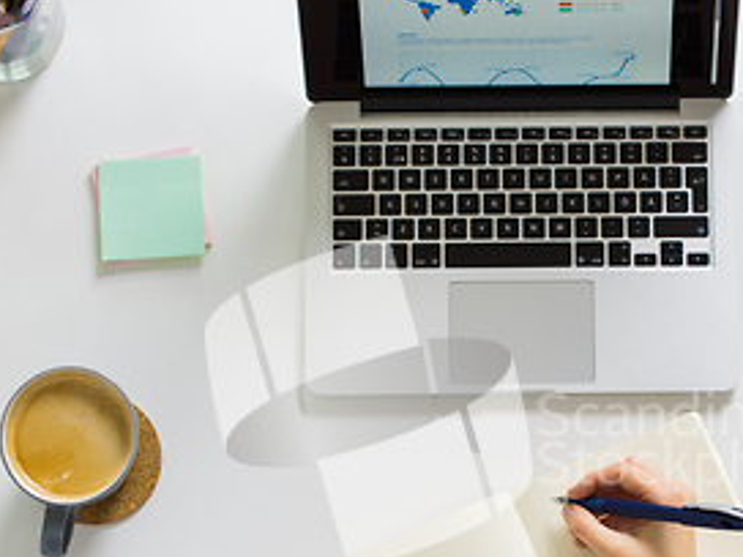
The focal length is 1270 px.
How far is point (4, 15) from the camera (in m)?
0.88
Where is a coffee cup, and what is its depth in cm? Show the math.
Position in the image: (66, 446)
Opposite edges: (50, 555), (80, 369)
Size in the image = √((80 - 50)² + (555 - 369)²) = 188 px
True size ≈ 12.7 cm
Depth = focal length × true size / size in the image = 1270 × 12.7 / 188 = 85.8 cm
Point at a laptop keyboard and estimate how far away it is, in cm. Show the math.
Position in the image: (520, 197)
Opposite edges: (334, 197), (708, 195)
Size in the image = √((708 - 334)² + (197 - 195)²) = 374 px
True size ≈ 26.7 cm
Depth = focal length × true size / size in the image = 1270 × 26.7 / 374 = 90.7 cm
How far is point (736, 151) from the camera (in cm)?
92.5
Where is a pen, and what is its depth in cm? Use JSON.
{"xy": [670, 514], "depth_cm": 84.6}
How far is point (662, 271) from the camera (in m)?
0.90
